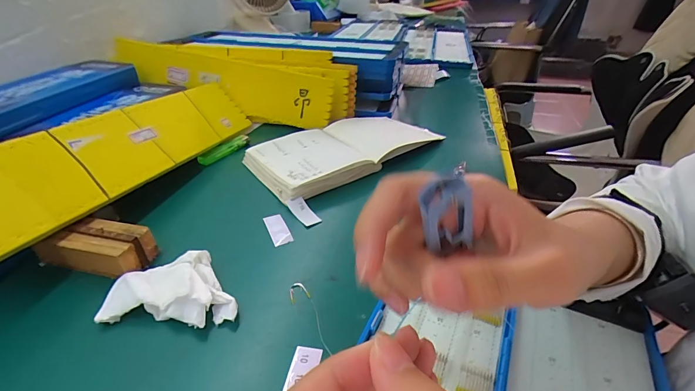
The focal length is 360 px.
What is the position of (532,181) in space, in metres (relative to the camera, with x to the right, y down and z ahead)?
(0.518, -0.040, 1.003)

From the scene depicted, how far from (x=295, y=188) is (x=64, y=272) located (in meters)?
0.213

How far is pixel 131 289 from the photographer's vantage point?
27.3 centimetres

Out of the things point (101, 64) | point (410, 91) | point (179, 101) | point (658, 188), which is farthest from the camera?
point (410, 91)

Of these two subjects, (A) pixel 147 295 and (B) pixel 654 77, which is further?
(B) pixel 654 77

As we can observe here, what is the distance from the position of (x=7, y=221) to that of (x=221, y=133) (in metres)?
0.266

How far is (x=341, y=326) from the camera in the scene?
26.1 cm

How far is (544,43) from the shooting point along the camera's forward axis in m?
1.592

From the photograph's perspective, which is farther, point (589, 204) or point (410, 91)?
point (410, 91)

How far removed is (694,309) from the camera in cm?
22.9

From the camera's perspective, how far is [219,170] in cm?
46.3

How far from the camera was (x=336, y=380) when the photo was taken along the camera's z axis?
0.106 metres

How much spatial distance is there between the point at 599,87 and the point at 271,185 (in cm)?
101.8

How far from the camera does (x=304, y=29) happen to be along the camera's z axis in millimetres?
1224

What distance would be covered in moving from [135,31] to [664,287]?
2.607ft

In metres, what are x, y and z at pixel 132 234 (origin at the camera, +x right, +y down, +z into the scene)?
(-0.182, 0.033, 0.304)

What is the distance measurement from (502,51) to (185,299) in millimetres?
1848

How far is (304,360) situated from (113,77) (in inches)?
18.36

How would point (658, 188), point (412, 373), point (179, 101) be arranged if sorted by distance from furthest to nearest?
point (179, 101)
point (658, 188)
point (412, 373)

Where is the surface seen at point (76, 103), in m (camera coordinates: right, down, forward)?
(-0.324, -0.110, 0.429)

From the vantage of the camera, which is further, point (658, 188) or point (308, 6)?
point (308, 6)

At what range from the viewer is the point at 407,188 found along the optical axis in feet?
0.488

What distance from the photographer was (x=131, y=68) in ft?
1.742
